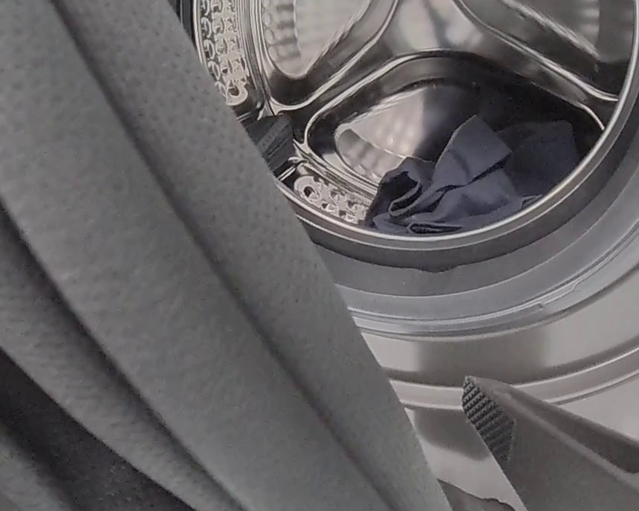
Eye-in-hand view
Which of pixel (354, 159) and pixel (508, 47) is at the front, depth-wise?
Options: pixel (354, 159) | pixel (508, 47)
pixel (508, 47)
distance pixel (482, 172) and pixel (354, 159)
Options: 24 centimetres | 52 centimetres
24 centimetres
Measure how far pixel (591, 59) and pixel (551, 36) are from each other.
Options: 11 centimetres | 3 centimetres | 5 centimetres | 8 centimetres
5 centimetres
Depth reading at pixel (591, 59)?
Options: 17 centimetres | 33 centimetres
33 centimetres
Give me the range from the camera to pixel (534, 106).
Options: 56 centimetres | 38 centimetres | 119 centimetres | 81 centimetres
38 centimetres
what is distance of pixel (571, 48) to the camera
Options: 139 centimetres | 33 centimetres | 68 centimetres | 16 centimetres
33 centimetres
distance from camera to pixel (551, 36)?
Options: 58 centimetres | 33 centimetres
33 centimetres
what depth is pixel (482, 172) at
Options: 55 centimetres | 99 centimetres | 31 centimetres | 178 centimetres
31 centimetres
